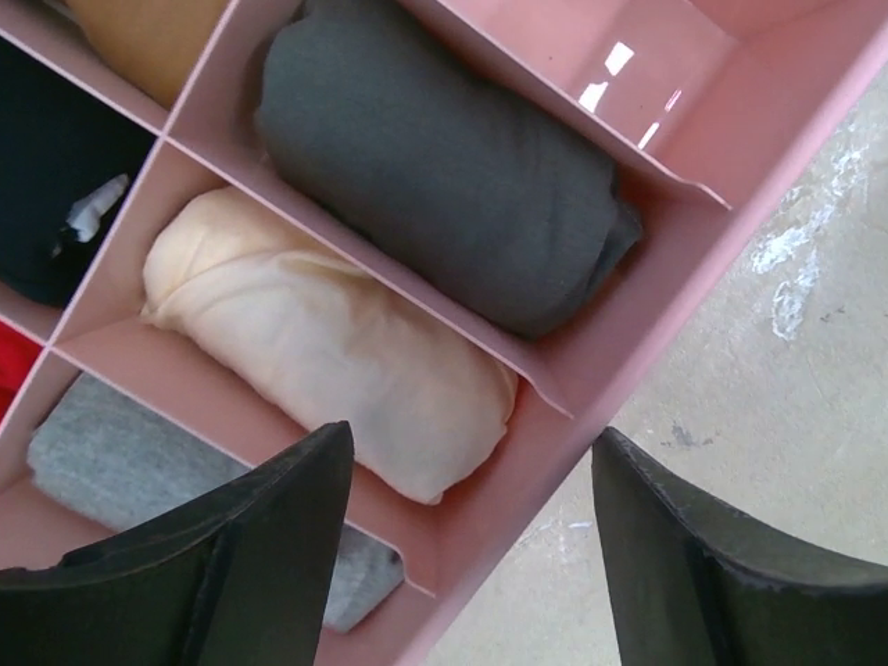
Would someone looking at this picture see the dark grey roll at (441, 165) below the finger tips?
No.
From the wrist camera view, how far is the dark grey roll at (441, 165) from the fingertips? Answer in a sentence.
The gap from the gripper tips to the dark grey roll at (441, 165) is around 2.6 inches.
